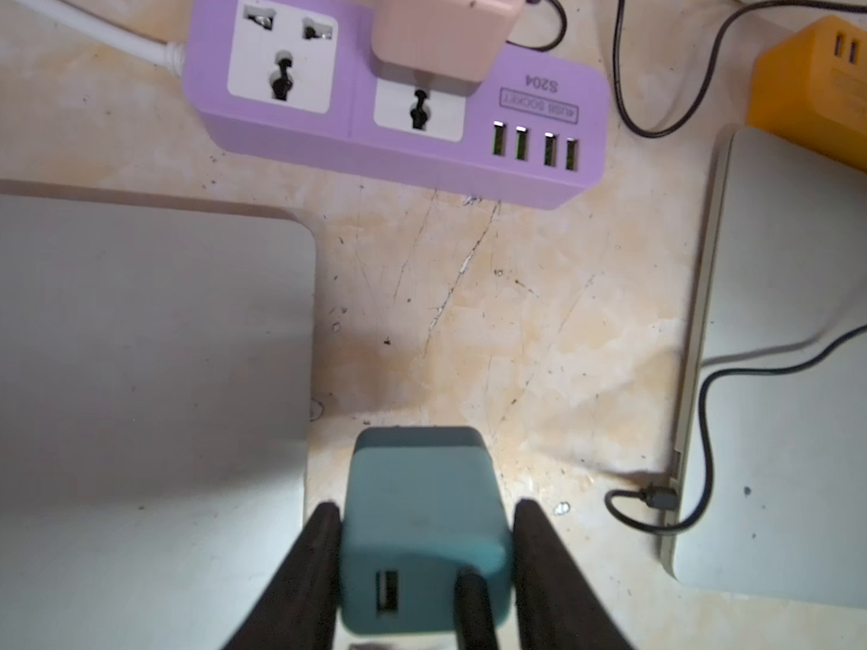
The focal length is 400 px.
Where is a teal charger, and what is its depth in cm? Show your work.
Pixel: (424, 512)
Edge pixels: (342, 532), (507, 526)
Size in pixels = sqrt((507 - 342)**2 + (532 - 526)**2) = 165 px
True size ~ 3.7 cm
Depth = focal length * true size / size in pixels = 400 * 3.7 / 165 = 9.0 cm
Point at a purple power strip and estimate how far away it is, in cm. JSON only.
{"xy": [542, 93], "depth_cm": 15.5}
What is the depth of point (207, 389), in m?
0.144
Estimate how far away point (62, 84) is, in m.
0.149
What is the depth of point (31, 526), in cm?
13.2
